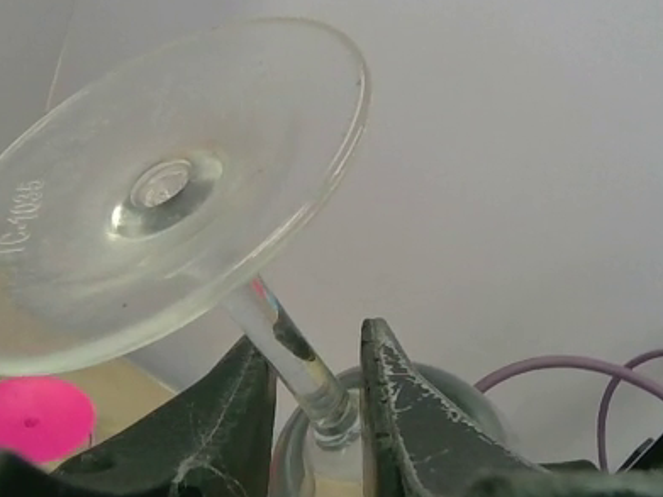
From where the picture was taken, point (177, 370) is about ninety-nine centimetres away.
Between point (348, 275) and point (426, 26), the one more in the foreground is point (426, 26).
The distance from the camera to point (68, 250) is thirteen centimetres.
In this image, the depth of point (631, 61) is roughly sixty-five centimetres.
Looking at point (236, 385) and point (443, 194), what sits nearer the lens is point (236, 385).
